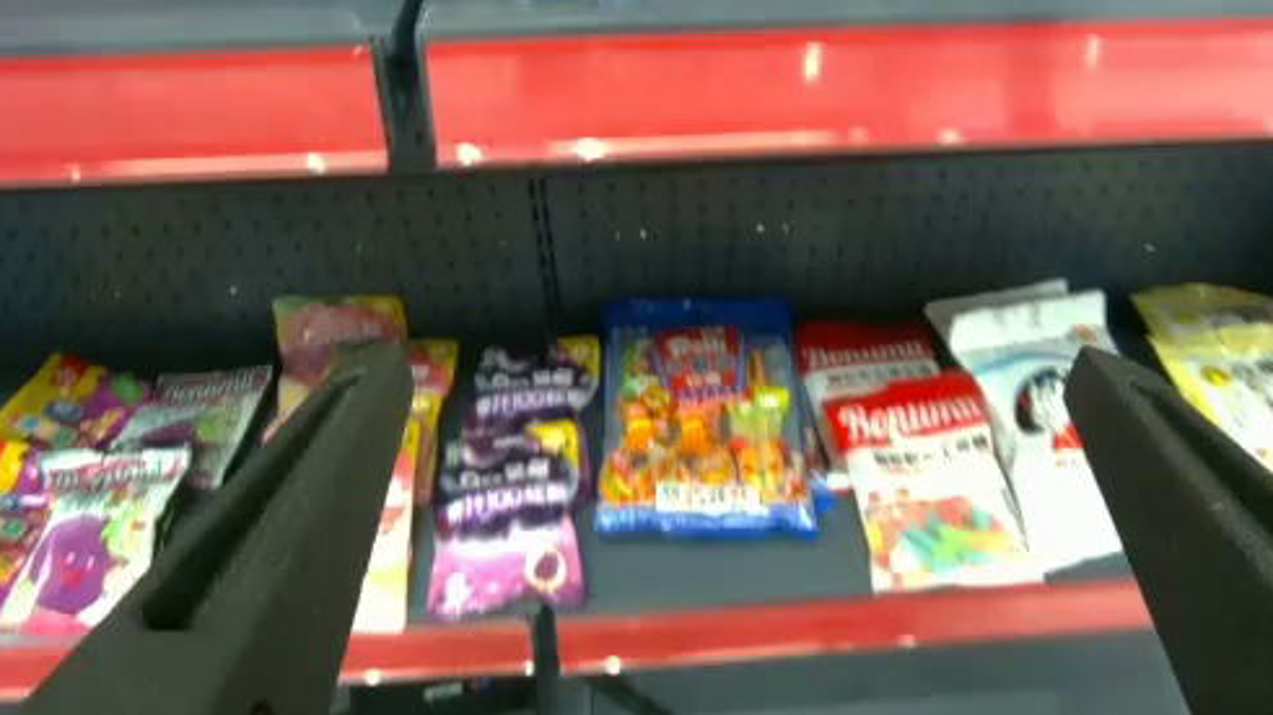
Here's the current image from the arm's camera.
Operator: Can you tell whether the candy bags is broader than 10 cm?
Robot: Yes.
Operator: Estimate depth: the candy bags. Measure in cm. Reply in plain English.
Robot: The camera is separated from the candy bags by 64.1 cm.
